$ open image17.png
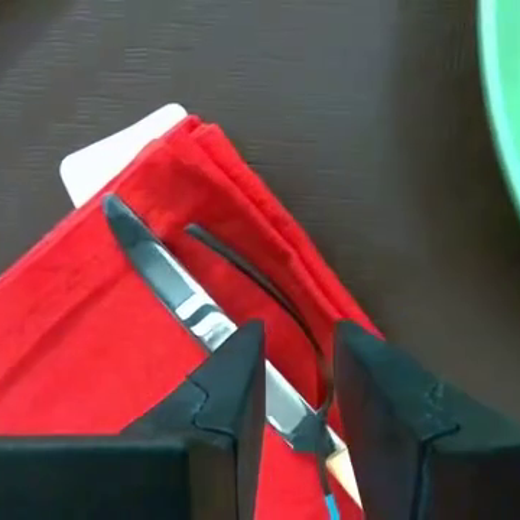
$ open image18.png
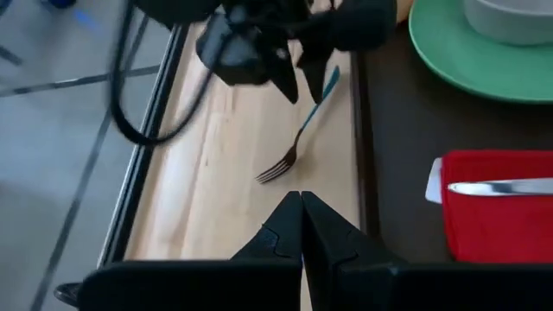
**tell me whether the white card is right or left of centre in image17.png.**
left

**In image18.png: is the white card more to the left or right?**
right

